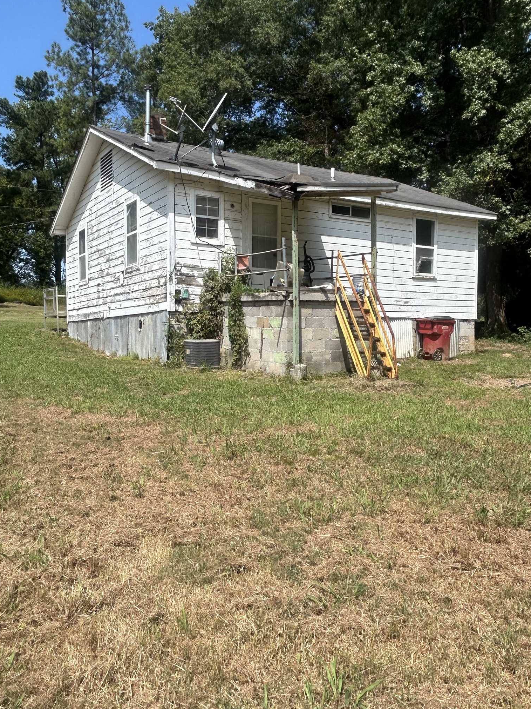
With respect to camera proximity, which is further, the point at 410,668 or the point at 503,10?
the point at 503,10

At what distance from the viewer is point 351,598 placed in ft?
8.55

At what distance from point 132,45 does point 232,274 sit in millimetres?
34832

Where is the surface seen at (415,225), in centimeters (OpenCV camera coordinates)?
(380, -328, 1409)

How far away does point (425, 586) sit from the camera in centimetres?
272

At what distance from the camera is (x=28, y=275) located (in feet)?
145

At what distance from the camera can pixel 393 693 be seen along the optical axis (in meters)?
2.00

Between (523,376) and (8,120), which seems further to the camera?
(8,120)

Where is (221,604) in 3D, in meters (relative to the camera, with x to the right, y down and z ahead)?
(-0.20, 1.16, 2.56)

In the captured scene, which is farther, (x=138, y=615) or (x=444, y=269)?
(x=444, y=269)

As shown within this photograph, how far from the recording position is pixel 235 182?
10.3 metres

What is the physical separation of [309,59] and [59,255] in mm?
27421

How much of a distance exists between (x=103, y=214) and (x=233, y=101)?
51.7ft

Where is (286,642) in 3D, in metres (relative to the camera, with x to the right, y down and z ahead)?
(0.09, 1.20, 2.29)

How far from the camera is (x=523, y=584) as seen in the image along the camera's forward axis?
8.97ft

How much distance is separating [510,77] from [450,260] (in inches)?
299

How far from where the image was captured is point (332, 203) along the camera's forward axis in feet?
42.0

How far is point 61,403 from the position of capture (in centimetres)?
682

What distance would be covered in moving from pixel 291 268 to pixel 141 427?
18.1ft

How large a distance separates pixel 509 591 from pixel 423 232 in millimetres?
12813

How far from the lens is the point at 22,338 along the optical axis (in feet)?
52.3

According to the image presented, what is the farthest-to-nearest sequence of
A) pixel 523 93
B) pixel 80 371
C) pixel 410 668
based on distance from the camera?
pixel 523 93, pixel 80 371, pixel 410 668

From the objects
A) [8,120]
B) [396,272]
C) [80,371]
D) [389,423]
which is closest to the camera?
[389,423]
